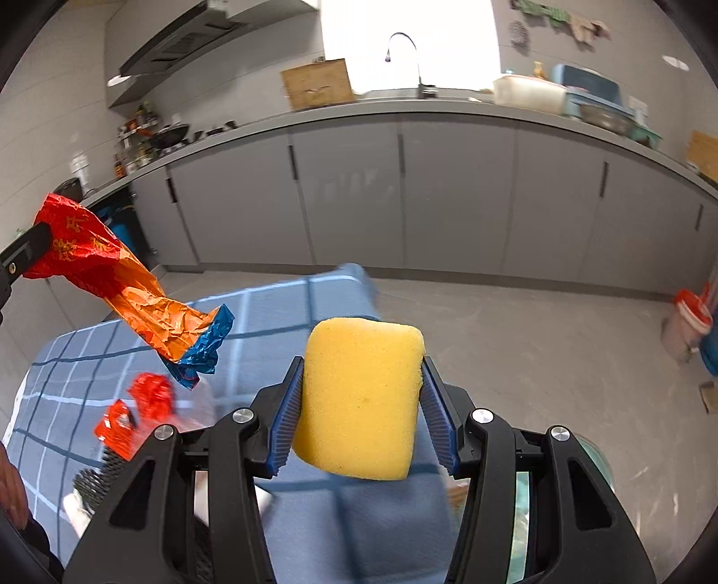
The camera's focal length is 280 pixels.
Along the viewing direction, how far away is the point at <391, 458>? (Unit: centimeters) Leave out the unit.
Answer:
9.2
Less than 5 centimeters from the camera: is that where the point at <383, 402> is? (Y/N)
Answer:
N
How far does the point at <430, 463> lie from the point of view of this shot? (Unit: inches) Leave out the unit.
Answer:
8.2
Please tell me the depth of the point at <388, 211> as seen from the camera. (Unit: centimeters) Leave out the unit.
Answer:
105.6
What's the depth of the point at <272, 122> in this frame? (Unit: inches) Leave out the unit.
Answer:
35.7
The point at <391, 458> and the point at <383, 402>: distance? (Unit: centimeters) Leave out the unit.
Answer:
2.3
